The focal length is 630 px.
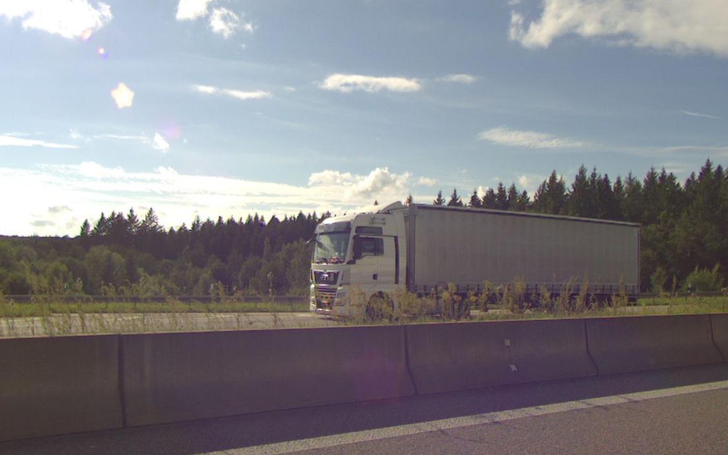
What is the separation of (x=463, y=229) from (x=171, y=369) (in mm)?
18841

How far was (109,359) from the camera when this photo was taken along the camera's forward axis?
578 centimetres

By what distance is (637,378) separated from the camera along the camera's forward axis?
8.98 m

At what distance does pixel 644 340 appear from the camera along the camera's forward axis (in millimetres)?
10776

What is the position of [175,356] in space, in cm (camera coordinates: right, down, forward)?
(-189, 124, 617)

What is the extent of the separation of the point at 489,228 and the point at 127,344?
66.9 ft

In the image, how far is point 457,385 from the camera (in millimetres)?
7935

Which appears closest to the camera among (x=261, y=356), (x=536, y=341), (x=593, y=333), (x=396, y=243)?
(x=261, y=356)

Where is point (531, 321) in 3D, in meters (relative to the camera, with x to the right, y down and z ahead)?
(2.40, 1.31, 9.32)

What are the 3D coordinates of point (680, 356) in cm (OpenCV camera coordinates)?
(530, 211, 1109)

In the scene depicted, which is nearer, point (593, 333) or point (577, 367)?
point (577, 367)

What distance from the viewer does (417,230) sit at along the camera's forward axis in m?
23.1

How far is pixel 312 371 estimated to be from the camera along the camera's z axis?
6.99 m

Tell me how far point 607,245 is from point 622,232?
1.32m

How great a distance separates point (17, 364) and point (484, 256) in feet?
68.6

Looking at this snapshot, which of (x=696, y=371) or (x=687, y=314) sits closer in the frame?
(x=696, y=371)

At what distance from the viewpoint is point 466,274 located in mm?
24227

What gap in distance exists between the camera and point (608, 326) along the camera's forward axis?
34.0 feet

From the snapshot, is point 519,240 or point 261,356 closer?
point 261,356

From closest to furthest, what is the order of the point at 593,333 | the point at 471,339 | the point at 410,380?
the point at 410,380 < the point at 471,339 < the point at 593,333

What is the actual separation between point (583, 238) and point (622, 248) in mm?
2808

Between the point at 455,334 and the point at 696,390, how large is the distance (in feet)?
9.86

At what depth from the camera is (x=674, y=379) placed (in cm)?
884
